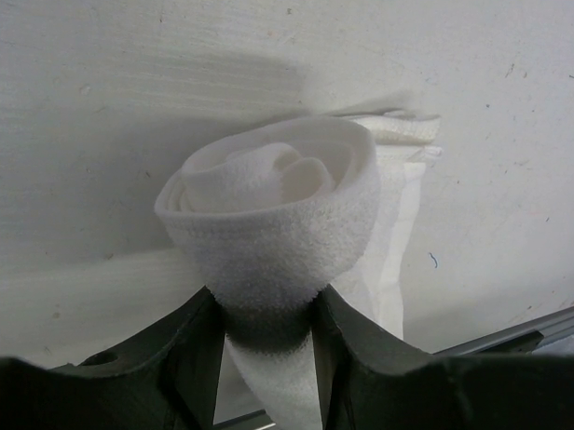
Q: Is it the spot at <559, 192> or the spot at <485, 114> that's closer to the camera?
A: Should be the spot at <485, 114>.
Q: What depth would a depth sensor at the camera report for the spot at <439, 241>?
A: 25.6 centimetres or so.
Q: closer to camera: the spot at <460, 214> or the spot at <42, 246>?
A: I'd say the spot at <42, 246>.
Q: More than 10 centimetres between the camera and the spot at <255, 385>?
A: yes
Q: Distance, the spot at <308, 160> to the spot at <42, 246>?
A: Looks like 10.5 centimetres.
